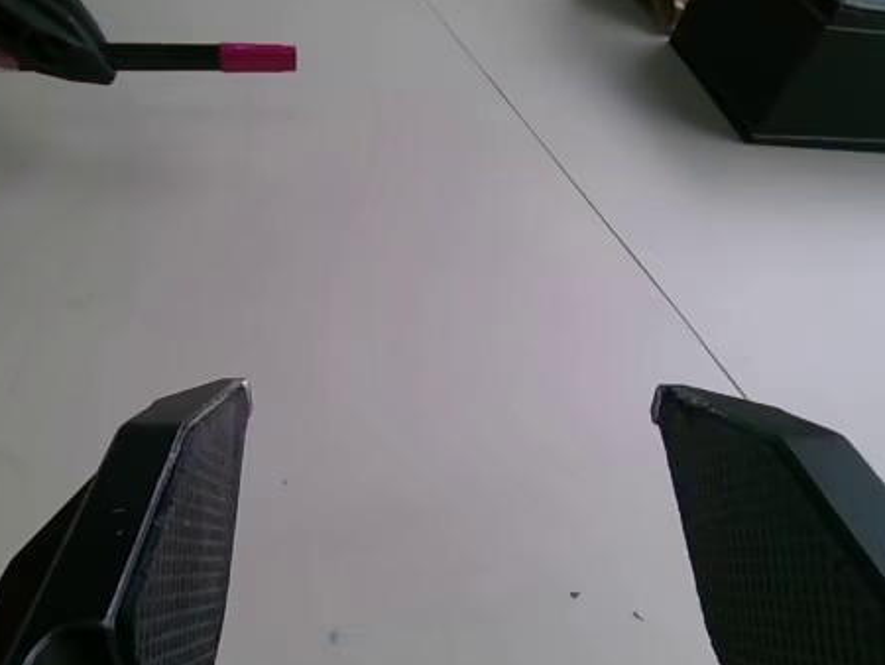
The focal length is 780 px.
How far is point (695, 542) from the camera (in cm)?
9.0
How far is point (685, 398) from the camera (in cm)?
9.5
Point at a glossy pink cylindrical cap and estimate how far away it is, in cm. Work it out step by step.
Location: (238, 58)
Edge pixels: (221, 58), (295, 58)
Size in pixels = 295 - 221 = 74 px
Actual size ≈ 3.2 cm
Depth = focal length × actual size / size in pixels = 780 × 3.2 / 74 = 33.7 cm
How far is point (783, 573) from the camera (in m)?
0.071
